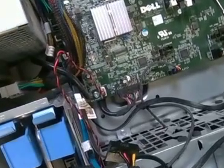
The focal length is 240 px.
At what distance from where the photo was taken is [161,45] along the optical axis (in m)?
0.33

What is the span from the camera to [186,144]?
0.25m

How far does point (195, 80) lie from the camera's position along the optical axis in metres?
0.35

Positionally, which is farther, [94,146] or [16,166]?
[94,146]

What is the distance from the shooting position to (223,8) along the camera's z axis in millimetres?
343

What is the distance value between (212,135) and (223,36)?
0.15 metres

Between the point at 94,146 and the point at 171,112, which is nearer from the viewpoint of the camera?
the point at 94,146

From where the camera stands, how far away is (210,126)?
274mm

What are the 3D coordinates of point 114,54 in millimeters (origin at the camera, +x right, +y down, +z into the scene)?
(3, -39, 318)

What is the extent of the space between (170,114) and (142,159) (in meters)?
0.12

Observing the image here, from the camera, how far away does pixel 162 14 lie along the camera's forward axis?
328 mm

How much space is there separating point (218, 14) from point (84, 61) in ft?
0.67

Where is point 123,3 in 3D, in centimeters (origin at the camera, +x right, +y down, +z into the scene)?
(1.3, -9.9, 31.0)

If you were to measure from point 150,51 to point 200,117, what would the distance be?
0.11 m

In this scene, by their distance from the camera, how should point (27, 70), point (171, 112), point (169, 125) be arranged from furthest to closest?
point (171, 112)
point (169, 125)
point (27, 70)

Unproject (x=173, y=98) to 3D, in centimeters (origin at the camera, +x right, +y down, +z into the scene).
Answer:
(8.4, 2.0, 33.7)

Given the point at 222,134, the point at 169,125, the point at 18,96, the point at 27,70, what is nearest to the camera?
the point at 18,96

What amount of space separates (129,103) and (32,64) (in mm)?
134

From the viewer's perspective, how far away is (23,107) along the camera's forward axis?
16.9 cm

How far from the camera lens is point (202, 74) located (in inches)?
13.96

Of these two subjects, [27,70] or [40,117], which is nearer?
[40,117]

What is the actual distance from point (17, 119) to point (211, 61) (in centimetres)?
28.7

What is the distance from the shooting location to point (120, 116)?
331 millimetres
